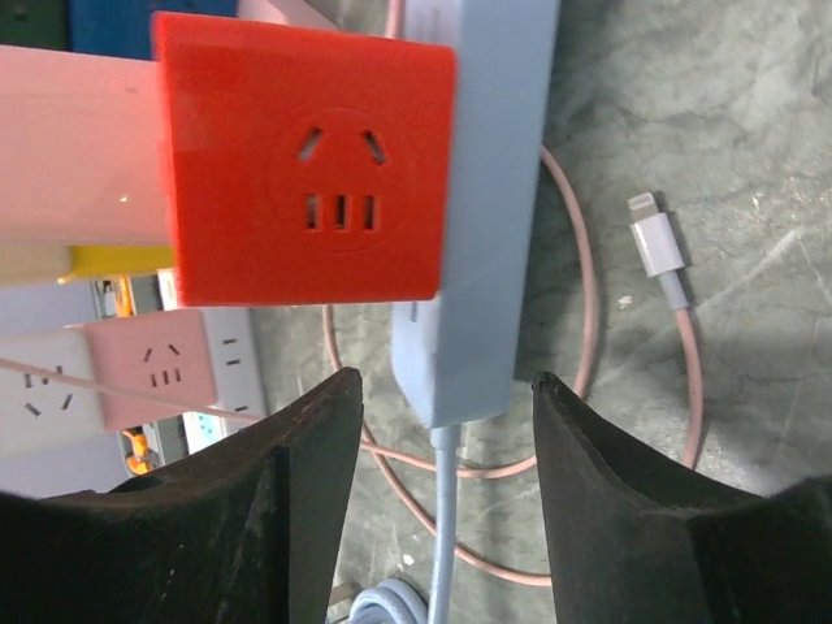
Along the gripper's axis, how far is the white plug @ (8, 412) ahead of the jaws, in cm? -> 4.6 centimetres
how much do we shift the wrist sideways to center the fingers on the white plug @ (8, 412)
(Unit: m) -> 0.206 metres to the left
